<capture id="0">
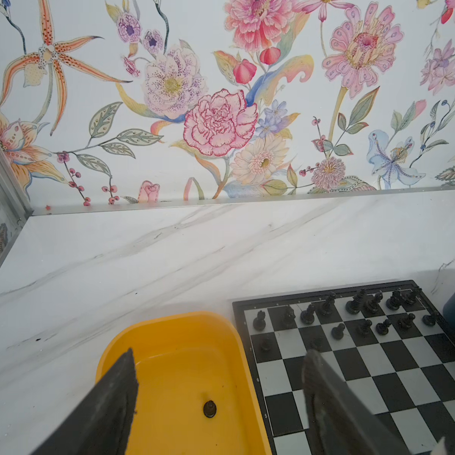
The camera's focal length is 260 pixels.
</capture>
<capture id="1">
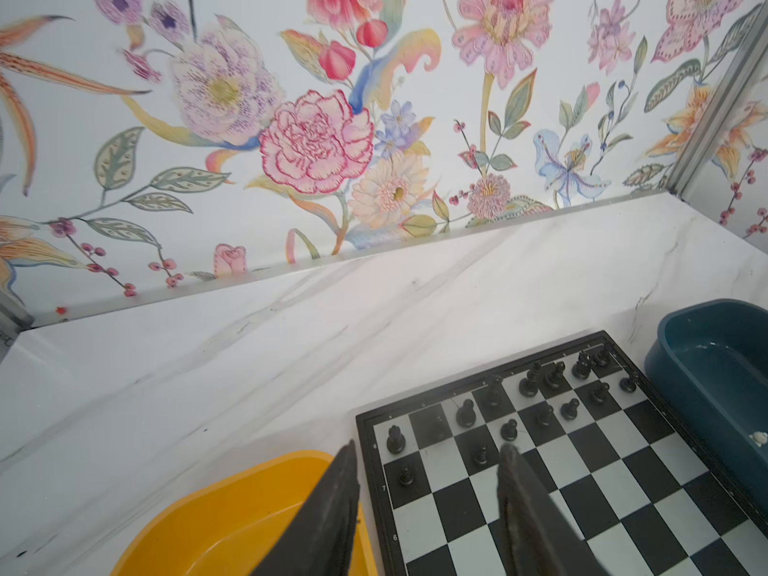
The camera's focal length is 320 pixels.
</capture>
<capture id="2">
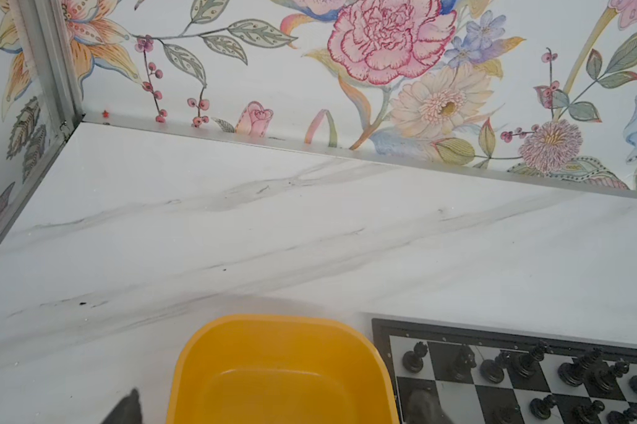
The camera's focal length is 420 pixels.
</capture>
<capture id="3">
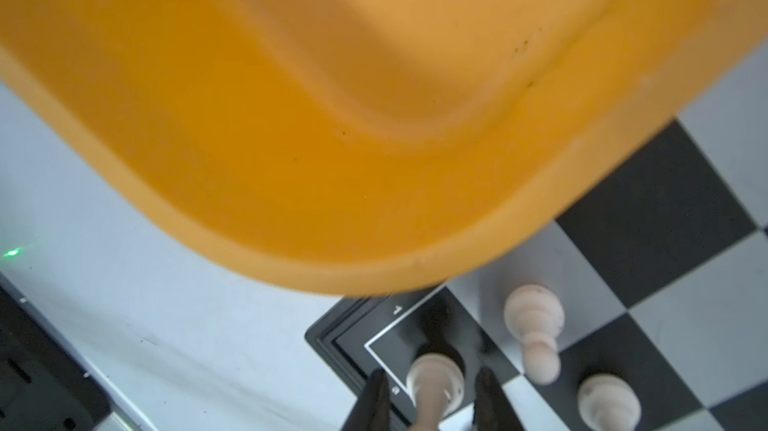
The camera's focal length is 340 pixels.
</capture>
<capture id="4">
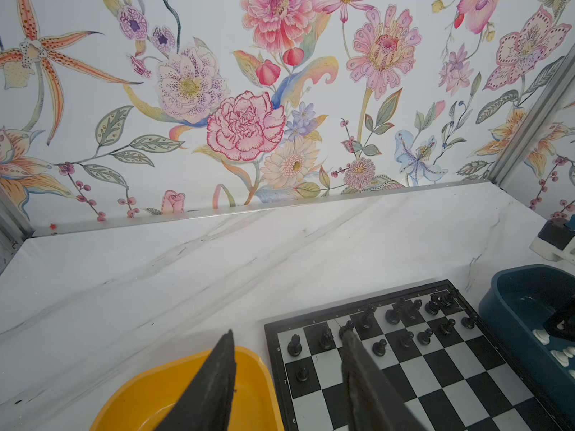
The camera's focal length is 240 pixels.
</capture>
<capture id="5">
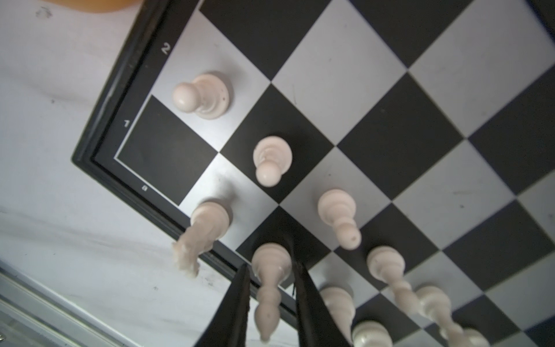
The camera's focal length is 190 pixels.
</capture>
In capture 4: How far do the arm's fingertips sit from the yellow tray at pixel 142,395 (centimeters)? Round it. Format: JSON {"estimate_cm": 24}
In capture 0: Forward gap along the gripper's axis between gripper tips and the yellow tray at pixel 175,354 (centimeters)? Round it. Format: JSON {"estimate_cm": 18}
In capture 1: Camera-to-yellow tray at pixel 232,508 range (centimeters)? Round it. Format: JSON {"estimate_cm": 26}
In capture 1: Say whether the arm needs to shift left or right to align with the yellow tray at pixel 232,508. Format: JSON {"estimate": "left"}
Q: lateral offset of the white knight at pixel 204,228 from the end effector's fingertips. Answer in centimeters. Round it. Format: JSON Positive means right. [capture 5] {"right_cm": -3}
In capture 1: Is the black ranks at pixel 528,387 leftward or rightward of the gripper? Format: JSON {"estimate": "right"}
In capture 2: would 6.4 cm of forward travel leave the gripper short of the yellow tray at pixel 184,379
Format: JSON {"estimate": true}
